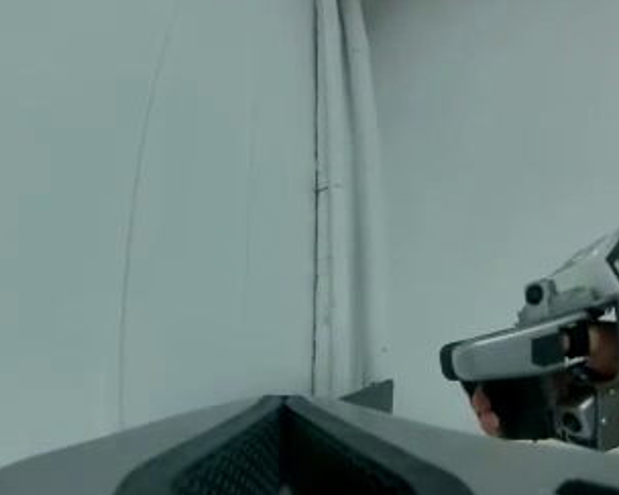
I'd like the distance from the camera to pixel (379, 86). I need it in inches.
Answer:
Approx. 48.9 in.
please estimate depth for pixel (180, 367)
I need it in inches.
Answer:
Approx. 19.7 in.
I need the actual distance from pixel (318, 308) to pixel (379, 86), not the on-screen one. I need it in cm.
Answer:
Approx. 99.5 cm.
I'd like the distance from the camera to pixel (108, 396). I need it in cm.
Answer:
Approx. 39.4 cm.
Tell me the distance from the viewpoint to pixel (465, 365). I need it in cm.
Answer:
Approx. 17.5 cm.
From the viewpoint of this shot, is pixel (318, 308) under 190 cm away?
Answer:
Yes.
